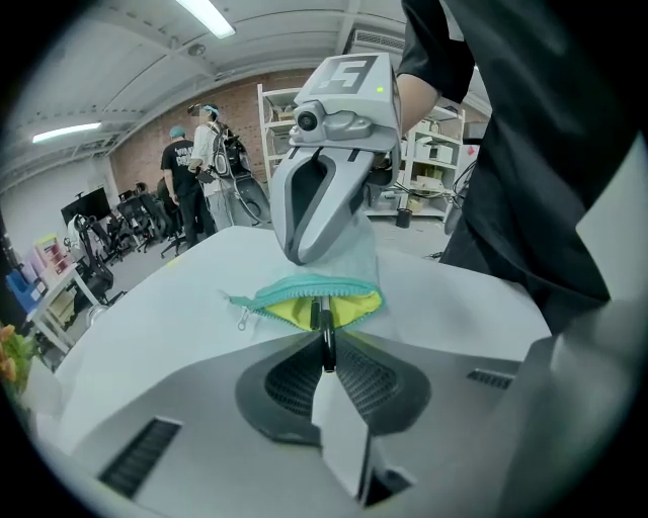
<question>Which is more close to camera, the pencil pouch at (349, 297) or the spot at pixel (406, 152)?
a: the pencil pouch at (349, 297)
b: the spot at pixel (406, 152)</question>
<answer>a</answer>
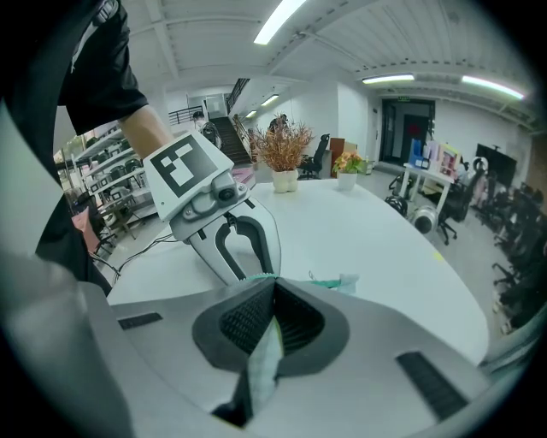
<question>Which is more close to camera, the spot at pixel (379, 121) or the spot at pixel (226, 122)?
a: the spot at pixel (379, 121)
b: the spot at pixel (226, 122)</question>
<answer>a</answer>
